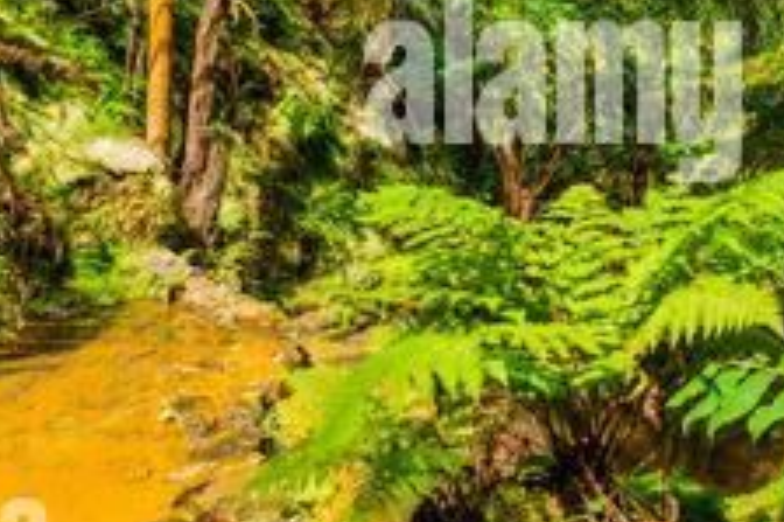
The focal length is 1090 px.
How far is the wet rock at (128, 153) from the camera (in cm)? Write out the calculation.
Endpoints: (84, 155), (158, 155)
True size ~ 37.1 cm
Size in the image = 158 - 84 = 74 px
Depth = focal length * true size / size in the image = 1090 * 37.1 / 74 = 546.5 cm
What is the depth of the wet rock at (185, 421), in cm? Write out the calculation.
Endpoints: (171, 398), (208, 436)
True size ~ 16.7 cm
Size in the image = sqrt((208 - 171)**2 + (436 - 398)**2) = 53 px
Depth = focal length * true size / size in the image = 1090 * 16.7 / 53 = 343.5 cm
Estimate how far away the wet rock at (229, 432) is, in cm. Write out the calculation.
Endpoints: (192, 445), (267, 438)
True size ~ 22.6 cm
Size in the image = sqrt((267 - 192)**2 + (445 - 438)**2) = 75 px
Depth = focal length * true size / size in the image = 1090 * 22.6 / 75 = 328.5 cm
